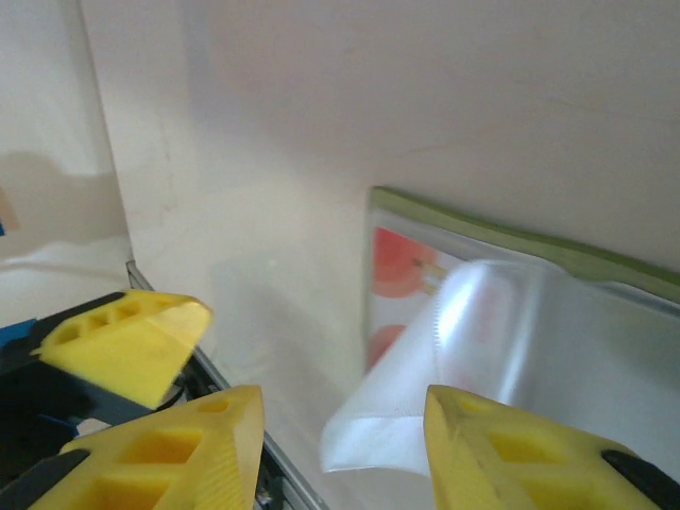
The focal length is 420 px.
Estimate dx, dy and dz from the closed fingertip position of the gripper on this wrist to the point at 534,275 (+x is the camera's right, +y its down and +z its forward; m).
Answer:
(0.053, -0.028, 0.020)

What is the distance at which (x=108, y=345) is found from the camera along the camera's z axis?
0.555 feet

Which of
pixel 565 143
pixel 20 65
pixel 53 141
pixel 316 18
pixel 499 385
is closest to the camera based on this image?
pixel 565 143

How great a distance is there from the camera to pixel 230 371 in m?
0.373

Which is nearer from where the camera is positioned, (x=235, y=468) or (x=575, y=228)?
(x=235, y=468)

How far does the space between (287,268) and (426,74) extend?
0.135 m

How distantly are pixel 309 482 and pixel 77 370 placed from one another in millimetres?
197

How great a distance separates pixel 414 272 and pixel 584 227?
2.13 inches

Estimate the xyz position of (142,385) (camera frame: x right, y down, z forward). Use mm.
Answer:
(-88, 58, 186)

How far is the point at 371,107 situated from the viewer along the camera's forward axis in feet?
0.503

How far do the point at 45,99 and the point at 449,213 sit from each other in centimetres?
54.2

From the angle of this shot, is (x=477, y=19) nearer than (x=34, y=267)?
Yes

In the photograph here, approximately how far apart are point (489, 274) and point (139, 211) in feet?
1.472

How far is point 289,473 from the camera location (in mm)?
321

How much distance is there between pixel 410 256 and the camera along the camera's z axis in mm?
144

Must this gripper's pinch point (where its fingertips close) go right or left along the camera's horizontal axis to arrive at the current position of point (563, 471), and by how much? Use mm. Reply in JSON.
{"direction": "right", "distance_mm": 31}

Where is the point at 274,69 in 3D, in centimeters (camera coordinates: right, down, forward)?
(-3.0, -8.7, 19.4)

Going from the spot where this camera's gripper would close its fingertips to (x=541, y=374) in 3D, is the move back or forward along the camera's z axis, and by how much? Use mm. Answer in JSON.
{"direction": "forward", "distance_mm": 24}

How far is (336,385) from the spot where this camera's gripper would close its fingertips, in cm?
14.0

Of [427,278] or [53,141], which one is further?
[53,141]

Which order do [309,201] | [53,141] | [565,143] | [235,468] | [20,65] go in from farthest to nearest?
1. [53,141]
2. [20,65]
3. [309,201]
4. [565,143]
5. [235,468]

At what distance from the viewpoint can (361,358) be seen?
20.2cm

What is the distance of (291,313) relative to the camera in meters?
0.247

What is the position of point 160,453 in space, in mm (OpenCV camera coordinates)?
(-31, 35, 74)

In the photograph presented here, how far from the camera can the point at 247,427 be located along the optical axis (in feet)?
0.263

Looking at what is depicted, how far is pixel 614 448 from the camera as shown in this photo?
0.212ft

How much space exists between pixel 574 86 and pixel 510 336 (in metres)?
0.069
